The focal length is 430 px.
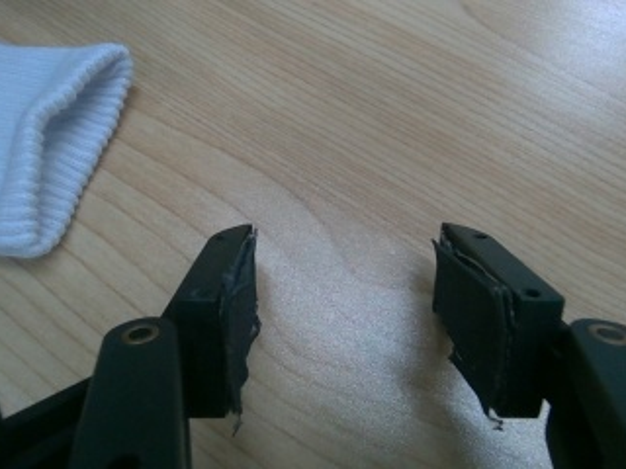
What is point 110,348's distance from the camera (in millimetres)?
61

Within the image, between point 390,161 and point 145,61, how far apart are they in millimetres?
91

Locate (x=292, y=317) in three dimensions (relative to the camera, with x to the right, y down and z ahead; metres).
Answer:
(-0.005, 0.022, 0.111)

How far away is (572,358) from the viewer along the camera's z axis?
0.062 meters

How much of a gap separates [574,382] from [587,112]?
0.358ft

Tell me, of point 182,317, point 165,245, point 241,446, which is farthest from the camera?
point 165,245

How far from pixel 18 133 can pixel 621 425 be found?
0.139 meters

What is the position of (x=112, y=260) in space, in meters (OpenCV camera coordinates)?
(-0.055, 0.007, 0.117)

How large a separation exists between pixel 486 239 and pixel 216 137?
8.6cm

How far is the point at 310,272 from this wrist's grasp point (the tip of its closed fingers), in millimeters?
10

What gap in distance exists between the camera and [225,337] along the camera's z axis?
69 mm

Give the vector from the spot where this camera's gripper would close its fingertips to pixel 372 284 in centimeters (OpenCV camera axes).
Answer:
(0.8, 0.7, 0.2)

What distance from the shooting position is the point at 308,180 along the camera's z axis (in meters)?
0.127

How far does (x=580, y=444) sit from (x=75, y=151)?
13.7 cm

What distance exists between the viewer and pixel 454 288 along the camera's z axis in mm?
84

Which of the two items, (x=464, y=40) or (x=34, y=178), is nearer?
(x=34, y=178)

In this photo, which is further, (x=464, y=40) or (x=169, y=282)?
(x=464, y=40)

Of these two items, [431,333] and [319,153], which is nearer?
[431,333]

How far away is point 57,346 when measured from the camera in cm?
10.8

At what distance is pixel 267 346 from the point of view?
108mm

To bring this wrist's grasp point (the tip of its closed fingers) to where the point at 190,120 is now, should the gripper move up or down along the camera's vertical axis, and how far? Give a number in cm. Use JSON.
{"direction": "up", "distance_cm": 4.3}

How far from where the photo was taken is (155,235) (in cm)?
12.0

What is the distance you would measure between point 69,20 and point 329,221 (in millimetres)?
124

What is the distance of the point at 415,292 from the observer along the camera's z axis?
0.371 feet

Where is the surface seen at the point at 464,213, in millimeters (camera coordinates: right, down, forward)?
(43, -6, 122)

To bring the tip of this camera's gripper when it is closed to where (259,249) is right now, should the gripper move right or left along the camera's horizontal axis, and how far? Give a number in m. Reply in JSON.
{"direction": "left", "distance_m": 0.023}

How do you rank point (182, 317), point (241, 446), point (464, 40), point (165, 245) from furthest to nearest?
point (464, 40), point (165, 245), point (241, 446), point (182, 317)
